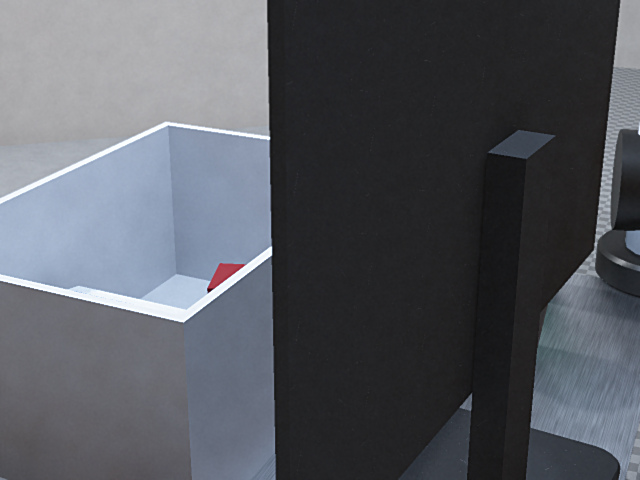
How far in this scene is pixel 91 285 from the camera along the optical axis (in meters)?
1.02

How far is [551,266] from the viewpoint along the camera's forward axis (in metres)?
0.84

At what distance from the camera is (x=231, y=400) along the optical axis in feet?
2.51

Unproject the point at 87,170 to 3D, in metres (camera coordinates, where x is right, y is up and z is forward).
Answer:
(-0.213, 0.064, 0.986)

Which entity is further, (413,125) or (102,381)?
(102,381)

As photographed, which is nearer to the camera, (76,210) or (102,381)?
(102,381)

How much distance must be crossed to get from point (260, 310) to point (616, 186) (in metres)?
0.50

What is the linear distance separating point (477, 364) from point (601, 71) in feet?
0.95

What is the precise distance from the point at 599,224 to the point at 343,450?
828 millimetres

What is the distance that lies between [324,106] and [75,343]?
1.125 feet

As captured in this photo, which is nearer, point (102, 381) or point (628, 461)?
point (102, 381)

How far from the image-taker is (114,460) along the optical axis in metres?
0.76

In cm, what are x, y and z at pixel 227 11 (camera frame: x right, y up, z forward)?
(-33.1, 81.8, 384.2)

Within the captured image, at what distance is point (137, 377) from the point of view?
28.35 inches

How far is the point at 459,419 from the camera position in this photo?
877mm

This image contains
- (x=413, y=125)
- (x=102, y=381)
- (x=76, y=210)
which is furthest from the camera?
(x=76, y=210)

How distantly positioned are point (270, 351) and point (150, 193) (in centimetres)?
33.3

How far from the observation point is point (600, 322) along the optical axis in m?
1.06

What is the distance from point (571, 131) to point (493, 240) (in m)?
0.18

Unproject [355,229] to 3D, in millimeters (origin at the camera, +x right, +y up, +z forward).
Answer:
(17, 5, 516)

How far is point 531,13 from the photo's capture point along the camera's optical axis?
681mm

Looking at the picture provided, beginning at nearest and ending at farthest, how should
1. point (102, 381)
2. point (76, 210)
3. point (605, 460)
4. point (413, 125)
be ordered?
1. point (413, 125)
2. point (102, 381)
3. point (605, 460)
4. point (76, 210)

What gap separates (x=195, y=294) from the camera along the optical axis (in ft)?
3.65
